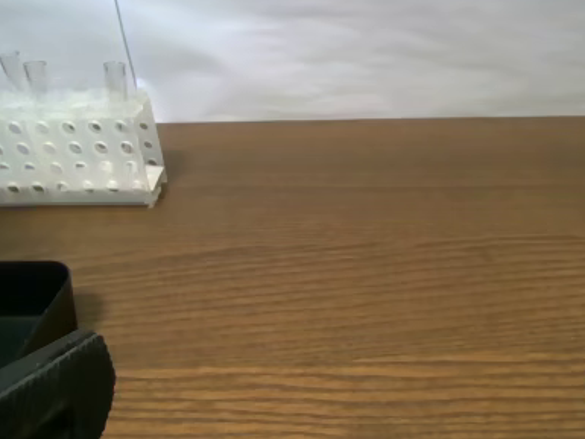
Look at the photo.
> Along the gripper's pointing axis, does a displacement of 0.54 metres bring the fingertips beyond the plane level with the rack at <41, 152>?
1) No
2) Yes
2)
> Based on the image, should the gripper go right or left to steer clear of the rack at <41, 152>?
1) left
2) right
2)
